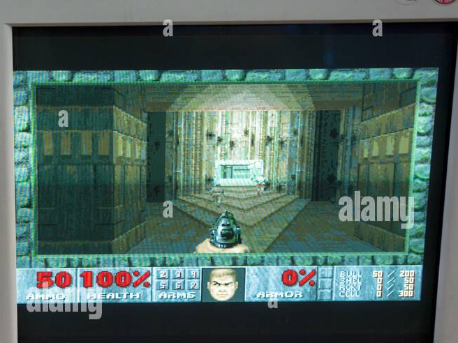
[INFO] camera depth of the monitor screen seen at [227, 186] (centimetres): 98.8
